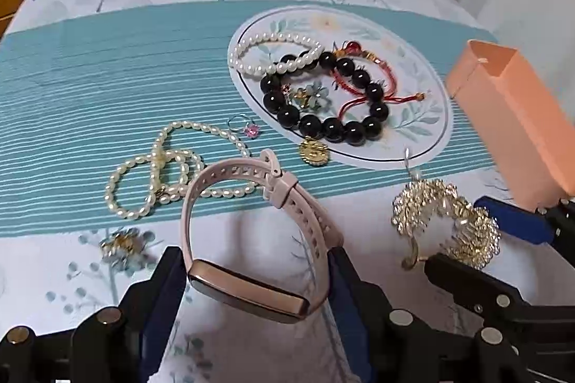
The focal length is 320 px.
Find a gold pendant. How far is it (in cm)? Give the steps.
Location: (313, 151)
Opposite edges: (299, 144), (328, 161)
Span in pixels = sqrt((328 - 299)**2 + (161 - 144)**2) = 34 px
Actual span ~ 2.0 cm
Distance = focal length * actual span / span in pixels = 320 * 2.0 / 34 = 18.8 cm
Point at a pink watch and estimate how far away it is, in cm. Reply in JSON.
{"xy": [246, 290], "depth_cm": 9.7}
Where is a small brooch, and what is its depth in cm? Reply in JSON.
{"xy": [125, 243], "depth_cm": 14.5}
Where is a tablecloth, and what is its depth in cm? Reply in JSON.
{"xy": [69, 80], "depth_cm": 21.5}
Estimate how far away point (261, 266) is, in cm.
15.9
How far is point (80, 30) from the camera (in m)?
0.251
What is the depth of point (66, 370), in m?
0.060
